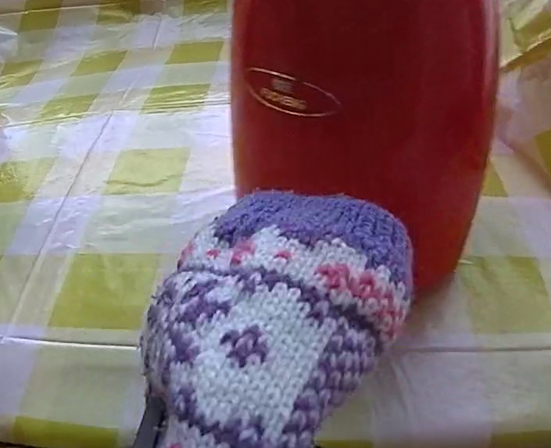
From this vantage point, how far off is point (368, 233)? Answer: 0.115 metres
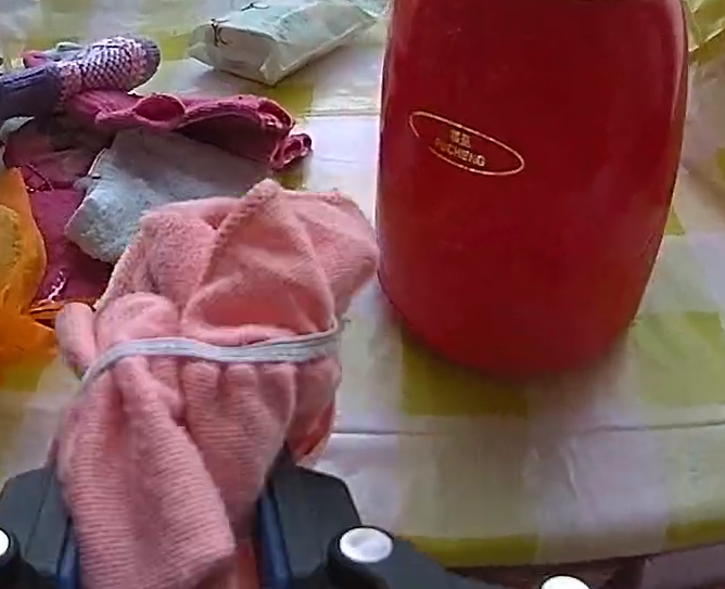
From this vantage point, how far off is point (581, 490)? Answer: 0.256 metres
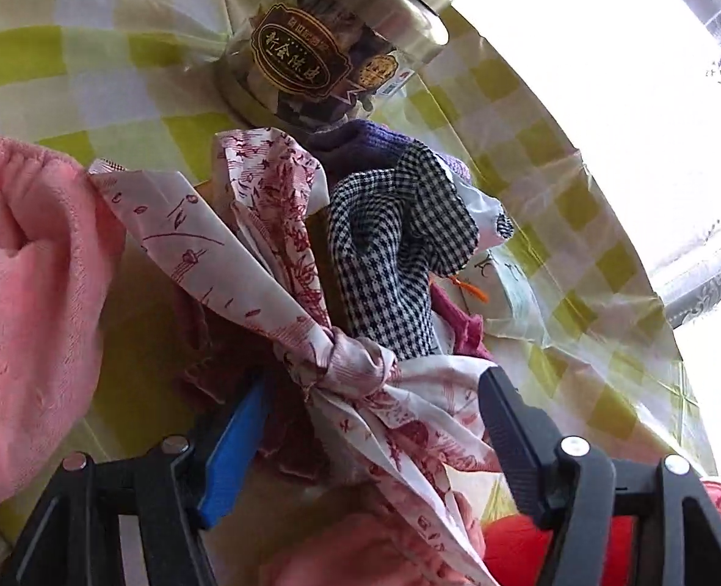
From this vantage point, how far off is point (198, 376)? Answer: 0.137 metres
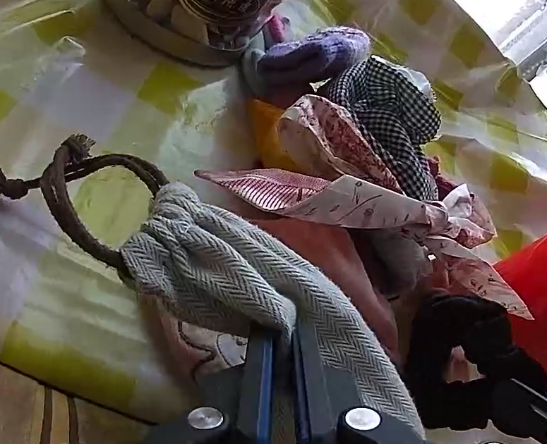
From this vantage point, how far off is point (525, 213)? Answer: 0.540 metres
